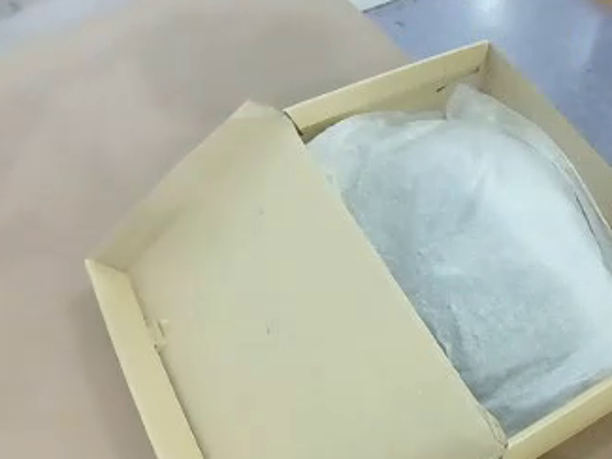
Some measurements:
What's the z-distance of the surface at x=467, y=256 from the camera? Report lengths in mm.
Approximately 514 millimeters.
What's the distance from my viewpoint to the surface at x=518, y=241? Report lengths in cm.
Approximately 50.2 centimeters.
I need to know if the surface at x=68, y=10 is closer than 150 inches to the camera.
Yes.
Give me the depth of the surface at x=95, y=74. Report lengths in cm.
Approximately 81.4 centimeters.
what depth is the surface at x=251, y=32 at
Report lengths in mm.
Approximately 835 millimeters.
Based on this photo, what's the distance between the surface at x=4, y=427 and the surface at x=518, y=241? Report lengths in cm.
Approximately 46.2 centimeters.
